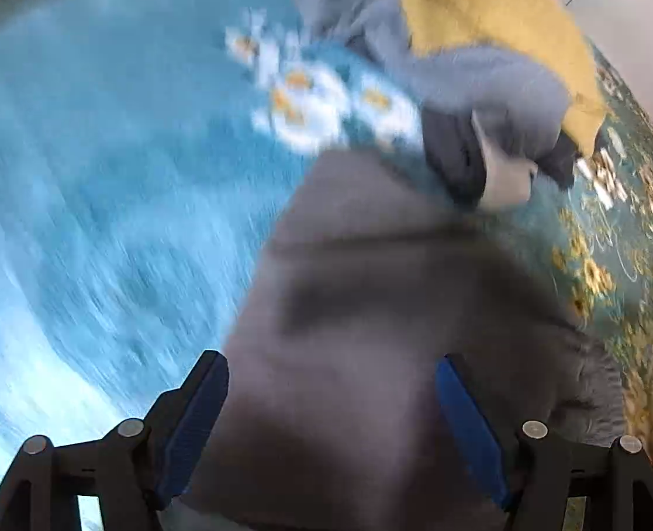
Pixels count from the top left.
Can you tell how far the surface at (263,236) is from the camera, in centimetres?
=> Somewhere near 22.2cm.
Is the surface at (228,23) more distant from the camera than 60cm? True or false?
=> false
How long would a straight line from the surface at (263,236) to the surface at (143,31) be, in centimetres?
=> Somewhere around 22.7cm.
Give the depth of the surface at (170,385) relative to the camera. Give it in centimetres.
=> 17.6cm.
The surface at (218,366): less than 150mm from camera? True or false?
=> true
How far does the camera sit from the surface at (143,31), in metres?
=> The surface at (143,31) sits about 0.239m away.
